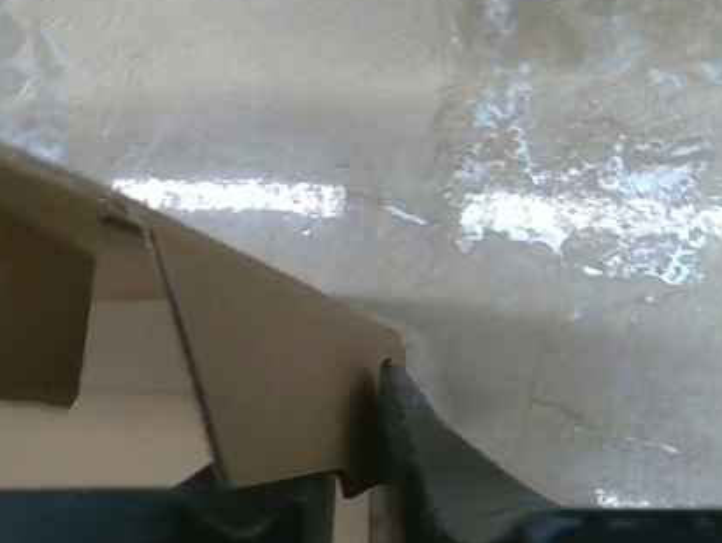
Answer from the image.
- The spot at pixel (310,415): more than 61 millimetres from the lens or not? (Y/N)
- Y
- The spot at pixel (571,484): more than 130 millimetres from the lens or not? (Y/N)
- Y
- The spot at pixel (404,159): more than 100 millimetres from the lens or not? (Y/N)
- Y
